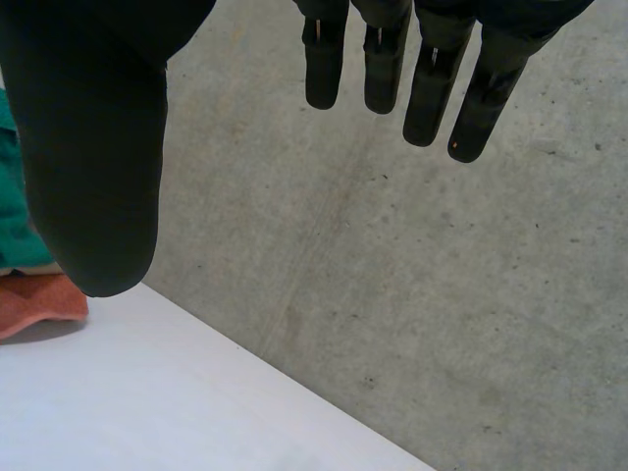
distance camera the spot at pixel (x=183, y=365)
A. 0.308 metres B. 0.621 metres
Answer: B
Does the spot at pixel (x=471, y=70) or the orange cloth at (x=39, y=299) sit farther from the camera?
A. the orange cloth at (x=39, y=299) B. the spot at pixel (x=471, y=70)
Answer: B
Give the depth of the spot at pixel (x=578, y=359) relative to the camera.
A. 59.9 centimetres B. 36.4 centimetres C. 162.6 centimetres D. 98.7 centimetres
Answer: A
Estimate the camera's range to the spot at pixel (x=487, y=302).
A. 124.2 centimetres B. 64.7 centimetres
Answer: B
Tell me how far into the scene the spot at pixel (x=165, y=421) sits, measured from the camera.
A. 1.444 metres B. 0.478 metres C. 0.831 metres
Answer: B
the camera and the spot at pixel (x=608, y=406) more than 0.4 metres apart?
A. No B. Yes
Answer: B
